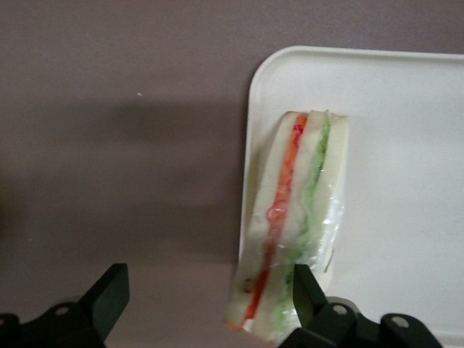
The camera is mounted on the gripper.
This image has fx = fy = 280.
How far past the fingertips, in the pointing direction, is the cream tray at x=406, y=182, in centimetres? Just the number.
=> 7.6
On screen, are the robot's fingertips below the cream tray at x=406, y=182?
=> yes
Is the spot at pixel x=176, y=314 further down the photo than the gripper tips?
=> yes
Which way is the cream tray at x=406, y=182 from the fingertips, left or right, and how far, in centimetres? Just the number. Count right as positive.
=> 15.7
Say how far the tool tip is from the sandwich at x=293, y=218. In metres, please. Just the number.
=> 0.055
